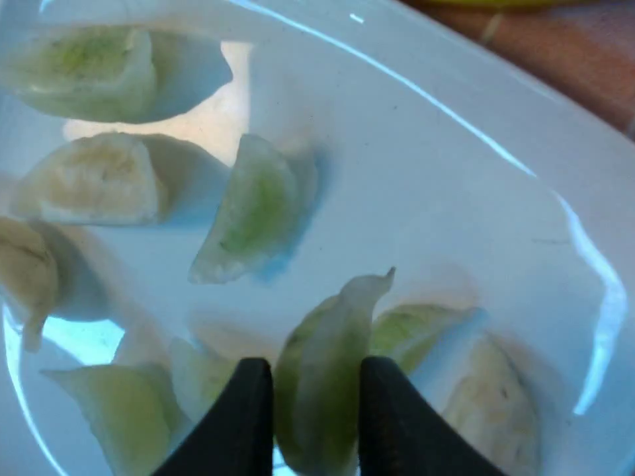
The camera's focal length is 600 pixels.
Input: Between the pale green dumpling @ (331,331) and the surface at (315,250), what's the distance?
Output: 7.8 centimeters.
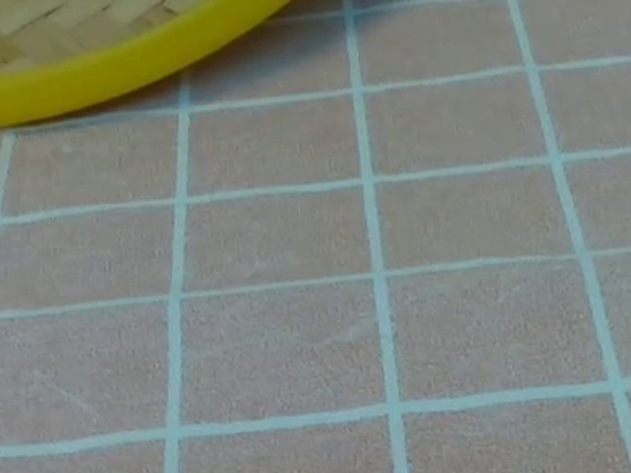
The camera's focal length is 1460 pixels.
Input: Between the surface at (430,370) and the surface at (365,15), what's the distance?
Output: 14.2 centimeters.
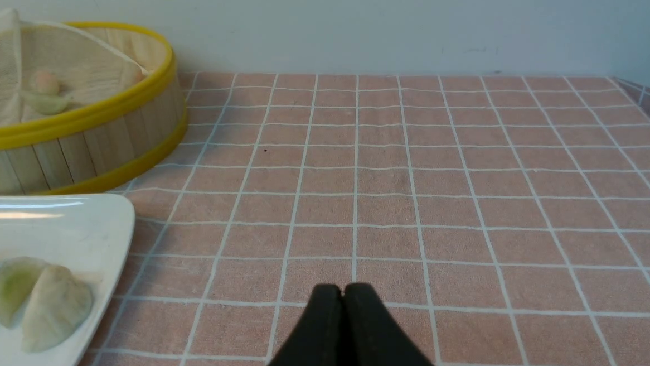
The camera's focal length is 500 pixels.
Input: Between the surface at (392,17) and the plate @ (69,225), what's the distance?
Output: 39.2 centimeters.
